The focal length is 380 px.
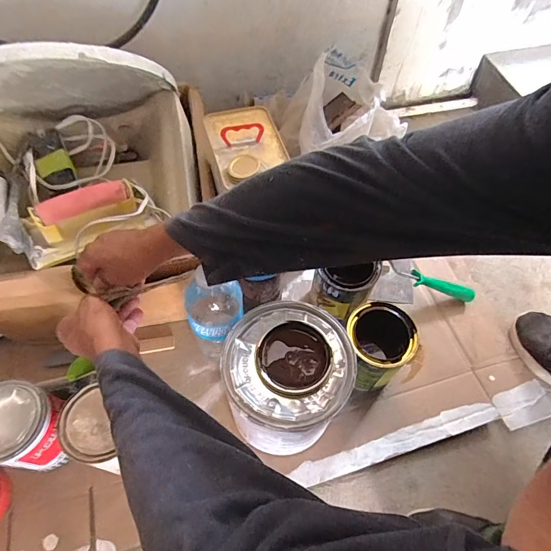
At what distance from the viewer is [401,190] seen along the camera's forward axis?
1.009ft

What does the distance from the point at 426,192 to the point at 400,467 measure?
0.48 metres

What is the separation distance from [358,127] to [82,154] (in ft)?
1.57

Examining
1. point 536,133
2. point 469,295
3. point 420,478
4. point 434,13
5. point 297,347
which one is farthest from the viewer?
point 434,13

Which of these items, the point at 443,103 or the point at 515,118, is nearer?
the point at 515,118

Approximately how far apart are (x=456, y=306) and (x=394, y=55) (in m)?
0.67

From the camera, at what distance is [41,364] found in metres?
0.67

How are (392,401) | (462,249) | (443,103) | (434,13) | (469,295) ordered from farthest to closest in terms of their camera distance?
(443,103) > (434,13) > (469,295) > (392,401) > (462,249)

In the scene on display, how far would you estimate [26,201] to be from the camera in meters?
0.54

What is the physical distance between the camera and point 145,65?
56.2 centimetres

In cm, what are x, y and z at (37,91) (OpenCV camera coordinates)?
(-35.1, -26.9, 60.2)

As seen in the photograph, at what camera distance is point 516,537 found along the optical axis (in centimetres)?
18.1

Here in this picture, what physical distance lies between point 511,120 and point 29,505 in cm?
73.2

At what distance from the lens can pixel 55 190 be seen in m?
0.59

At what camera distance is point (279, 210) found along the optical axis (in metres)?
0.37

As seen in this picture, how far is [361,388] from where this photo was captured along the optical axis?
0.64 meters

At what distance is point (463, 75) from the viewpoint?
111.5 centimetres

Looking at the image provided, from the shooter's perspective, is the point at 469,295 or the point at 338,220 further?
the point at 469,295

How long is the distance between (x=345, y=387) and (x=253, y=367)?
113 millimetres

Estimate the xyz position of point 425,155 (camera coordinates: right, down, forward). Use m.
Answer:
(0.114, -0.089, 0.294)

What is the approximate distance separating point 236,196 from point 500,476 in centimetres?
61.4

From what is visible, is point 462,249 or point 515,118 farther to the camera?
point 462,249

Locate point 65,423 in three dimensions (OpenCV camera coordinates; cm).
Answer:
(-26.8, 19.1, 48.3)
